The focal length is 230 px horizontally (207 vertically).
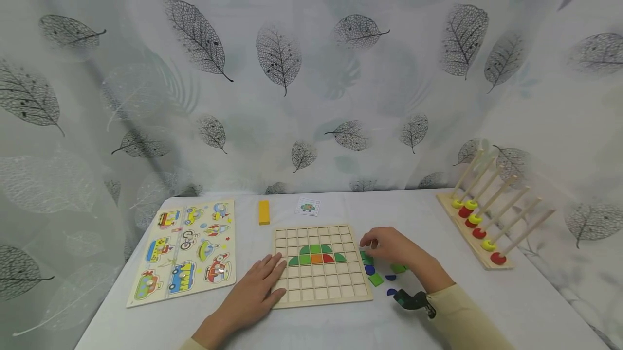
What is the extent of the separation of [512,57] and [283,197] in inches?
28.45

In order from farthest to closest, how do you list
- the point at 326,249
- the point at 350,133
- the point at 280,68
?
1. the point at 350,133
2. the point at 326,249
3. the point at 280,68

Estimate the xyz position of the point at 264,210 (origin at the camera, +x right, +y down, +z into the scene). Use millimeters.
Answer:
(-137, 120, 699)

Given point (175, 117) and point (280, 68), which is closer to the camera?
point (280, 68)

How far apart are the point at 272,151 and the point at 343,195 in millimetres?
289

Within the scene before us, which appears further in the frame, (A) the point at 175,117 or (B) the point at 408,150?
(B) the point at 408,150

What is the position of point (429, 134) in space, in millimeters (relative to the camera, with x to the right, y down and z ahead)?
(354, -133, 680)

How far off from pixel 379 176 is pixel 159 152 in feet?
2.204

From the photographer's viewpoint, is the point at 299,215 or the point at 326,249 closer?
the point at 326,249

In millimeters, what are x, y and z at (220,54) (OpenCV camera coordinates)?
(-189, -286, 492)

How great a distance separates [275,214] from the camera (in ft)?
2.267

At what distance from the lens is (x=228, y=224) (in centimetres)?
66.1

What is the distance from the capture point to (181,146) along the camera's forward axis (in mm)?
660

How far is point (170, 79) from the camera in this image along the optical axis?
0.543m

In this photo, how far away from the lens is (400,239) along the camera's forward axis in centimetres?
49.0

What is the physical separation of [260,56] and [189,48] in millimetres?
153

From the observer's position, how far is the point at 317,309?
48.5cm

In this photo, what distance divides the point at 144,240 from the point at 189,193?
0.645 ft

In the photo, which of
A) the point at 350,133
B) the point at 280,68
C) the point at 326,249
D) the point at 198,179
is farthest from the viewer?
the point at 198,179

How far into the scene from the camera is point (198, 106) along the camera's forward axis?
23.17 inches

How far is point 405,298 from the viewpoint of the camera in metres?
0.446

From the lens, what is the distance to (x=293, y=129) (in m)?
0.629

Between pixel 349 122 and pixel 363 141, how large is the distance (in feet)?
0.247
